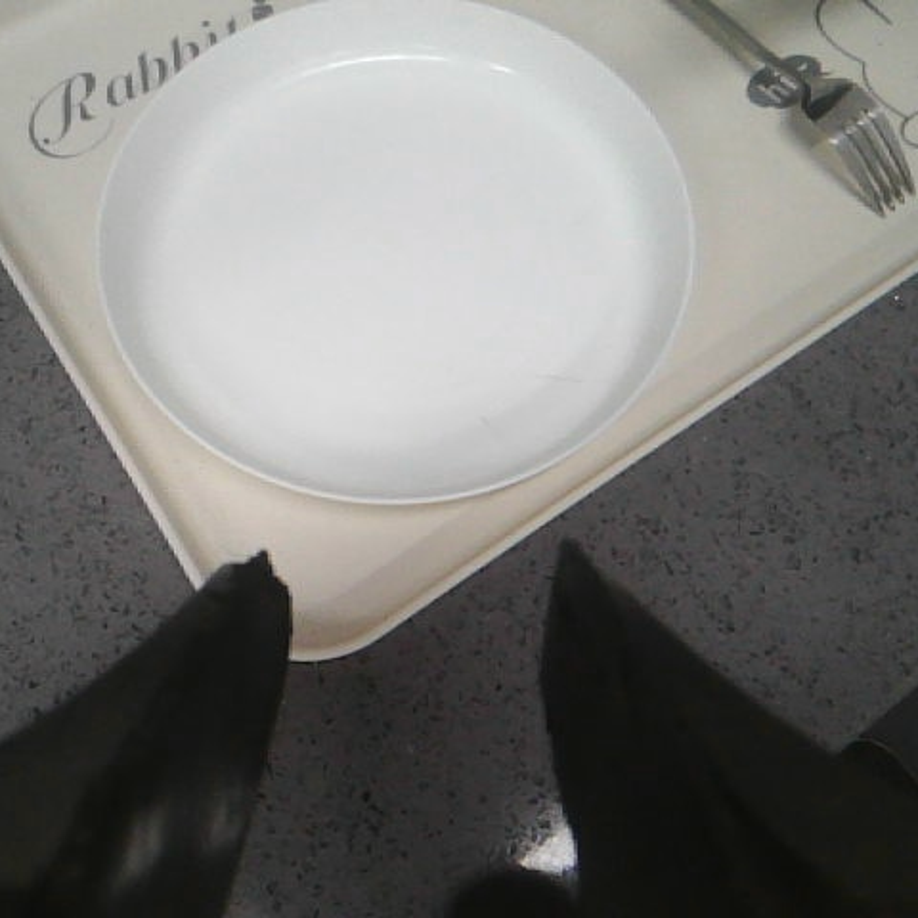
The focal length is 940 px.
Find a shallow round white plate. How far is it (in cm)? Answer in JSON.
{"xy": [398, 228], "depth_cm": 31.3}
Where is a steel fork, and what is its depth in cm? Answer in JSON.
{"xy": [840, 106], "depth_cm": 32.6}
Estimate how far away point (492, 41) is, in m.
0.330
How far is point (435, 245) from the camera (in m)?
0.310
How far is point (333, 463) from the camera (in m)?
0.279
